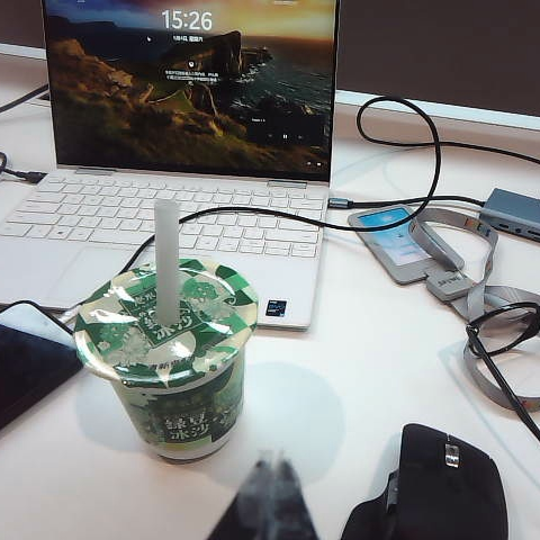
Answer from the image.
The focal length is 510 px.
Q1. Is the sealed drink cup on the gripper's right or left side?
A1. Left!

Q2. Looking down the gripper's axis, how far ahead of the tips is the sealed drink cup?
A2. The sealed drink cup: 11.6 cm.

